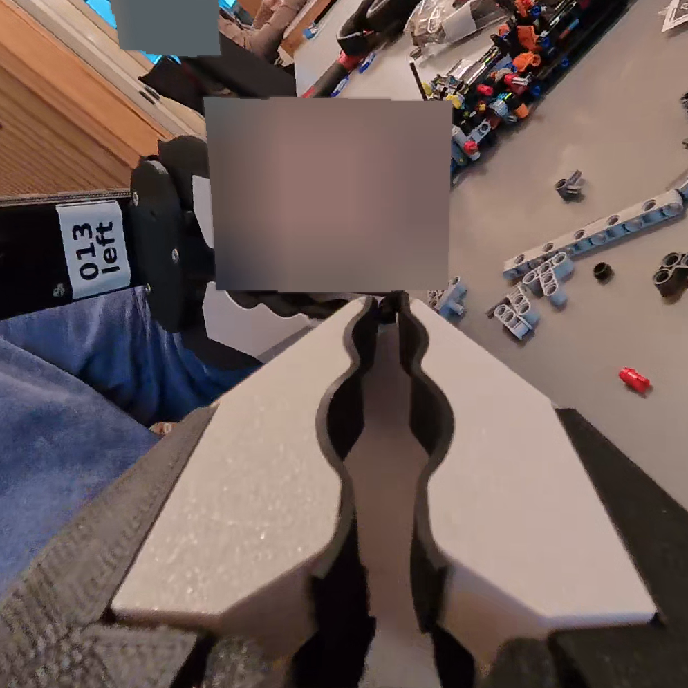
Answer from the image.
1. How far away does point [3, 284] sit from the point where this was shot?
Approximately 22.1 cm.
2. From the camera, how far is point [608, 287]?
Approximately 22.9 cm.
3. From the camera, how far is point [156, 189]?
Approximately 23.2 cm.
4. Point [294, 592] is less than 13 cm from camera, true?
Yes.
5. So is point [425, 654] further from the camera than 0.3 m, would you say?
No.
